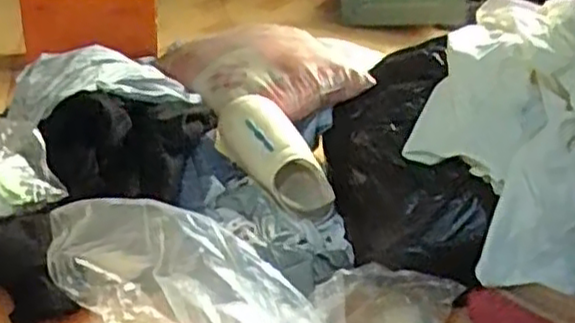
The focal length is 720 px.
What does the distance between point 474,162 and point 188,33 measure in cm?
104.5

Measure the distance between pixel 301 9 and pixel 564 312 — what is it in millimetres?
1149

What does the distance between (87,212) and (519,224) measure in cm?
65.0

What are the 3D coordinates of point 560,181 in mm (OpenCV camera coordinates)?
(414, 30, 1114)

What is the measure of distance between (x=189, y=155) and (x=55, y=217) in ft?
0.894

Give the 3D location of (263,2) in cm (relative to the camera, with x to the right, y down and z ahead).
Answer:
(-6.9, -45.8, 206.7)

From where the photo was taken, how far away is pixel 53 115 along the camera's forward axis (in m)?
1.215

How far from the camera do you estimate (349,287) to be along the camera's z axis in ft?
3.500

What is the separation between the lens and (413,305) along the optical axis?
1.089 metres

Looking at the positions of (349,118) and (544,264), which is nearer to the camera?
(544,264)

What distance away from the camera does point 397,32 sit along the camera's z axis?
6.841ft

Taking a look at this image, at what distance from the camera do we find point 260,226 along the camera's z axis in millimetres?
1203

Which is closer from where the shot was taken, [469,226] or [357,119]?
[469,226]

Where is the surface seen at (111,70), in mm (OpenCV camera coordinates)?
(-313, -162, 1268)

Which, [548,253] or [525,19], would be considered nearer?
[548,253]

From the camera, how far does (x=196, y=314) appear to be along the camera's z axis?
3.410 feet

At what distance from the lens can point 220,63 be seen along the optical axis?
4.590ft

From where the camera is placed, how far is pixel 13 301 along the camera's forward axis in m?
1.100

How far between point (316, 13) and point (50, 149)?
3.287ft

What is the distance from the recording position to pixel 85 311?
104.6 centimetres

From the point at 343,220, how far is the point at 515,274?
0.293 m
